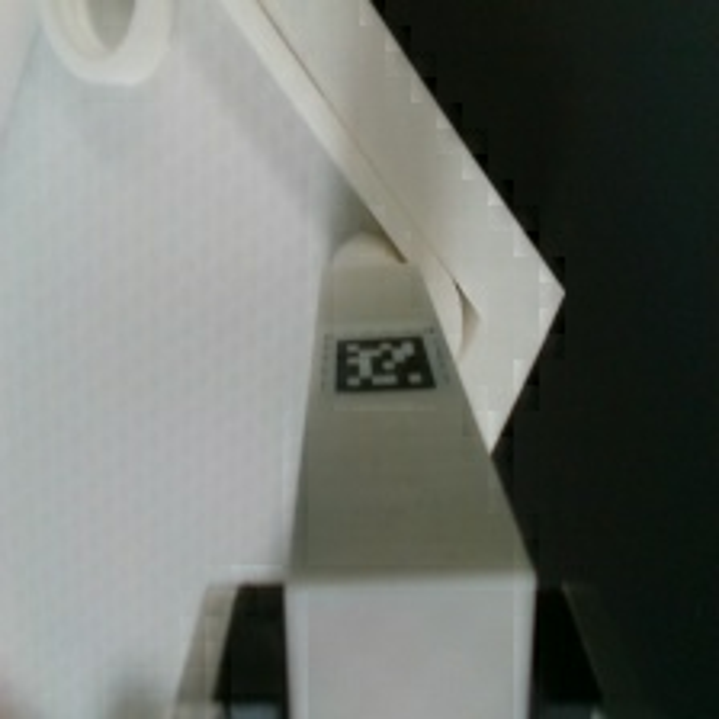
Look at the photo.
Looking through the camera, point <24, 611> is about 20cm away.
From the viewpoint of this photo, point <146, 223> is 18cm away.
Point <81, 678> has a depth from the camera of 21cm.
Of point <364, 49> and point <168, 101>, the one in front from the camera's view is point <364, 49>.
